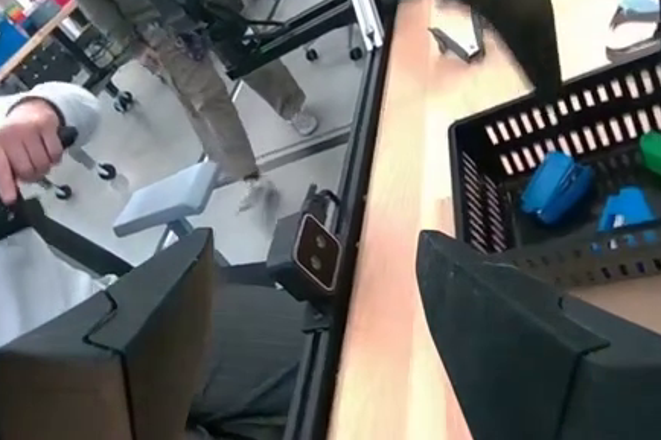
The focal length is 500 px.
Q1. Which vertical rule-of-thirds line is the staple remover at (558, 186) nearer to: right or left?
[a] right [b] left
A1. [a]

Q2. In the picture, is moving to the black basket at (616, 105) from the centre a move away from or towards the right edge?
[a] away from [b] towards
A2. [b]

Q3. Which way should the black basket at (616, 105) slide to get farther from the centre of the photo, left or right?
[a] right [b] left
A3. [a]

